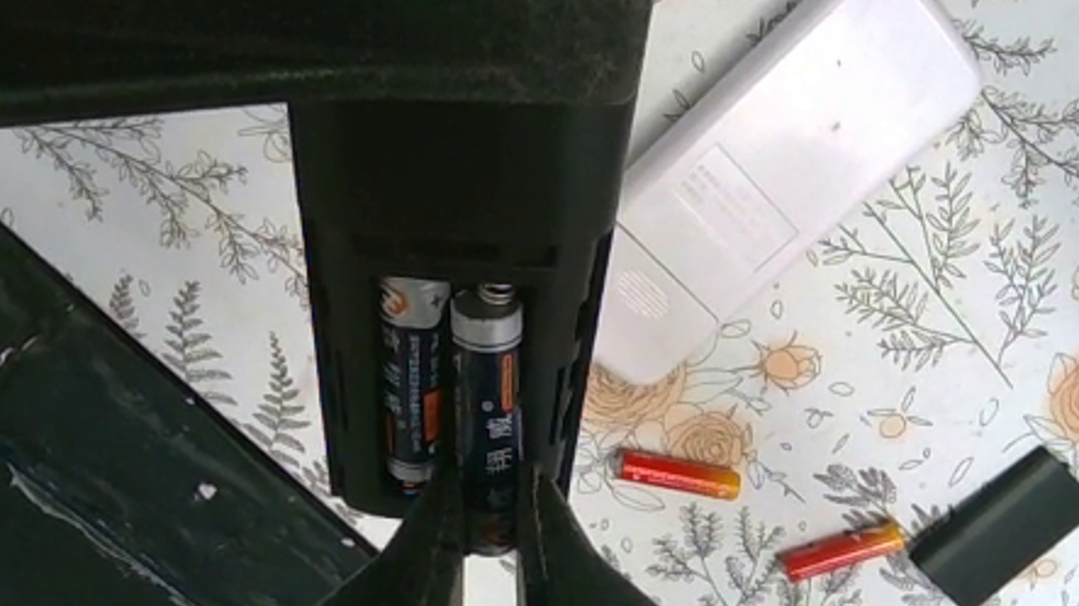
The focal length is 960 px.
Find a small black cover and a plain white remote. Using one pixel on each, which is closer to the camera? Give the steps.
Small black cover: at (1007, 531), depth ≈ 34.4 cm
Plain white remote: at (795, 154), depth ≈ 26.4 cm
Depths: 26.4 < 34.4
Answer: plain white remote
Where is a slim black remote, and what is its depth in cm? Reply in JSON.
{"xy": [456, 193], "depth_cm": 11.1}
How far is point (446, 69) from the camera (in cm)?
9.1
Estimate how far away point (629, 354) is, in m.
0.29
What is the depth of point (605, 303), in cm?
28.3
